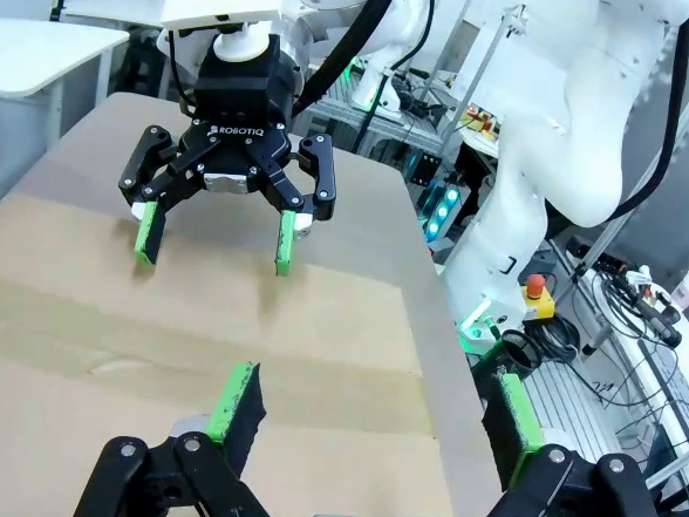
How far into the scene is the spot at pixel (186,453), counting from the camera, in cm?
9.3 centimetres

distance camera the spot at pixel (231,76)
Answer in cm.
24.5 centimetres

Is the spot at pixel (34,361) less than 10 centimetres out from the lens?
no

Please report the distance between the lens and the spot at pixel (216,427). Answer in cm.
10.7 centimetres

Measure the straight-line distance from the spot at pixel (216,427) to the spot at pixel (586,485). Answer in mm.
99 millimetres

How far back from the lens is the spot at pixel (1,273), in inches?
11.0 inches

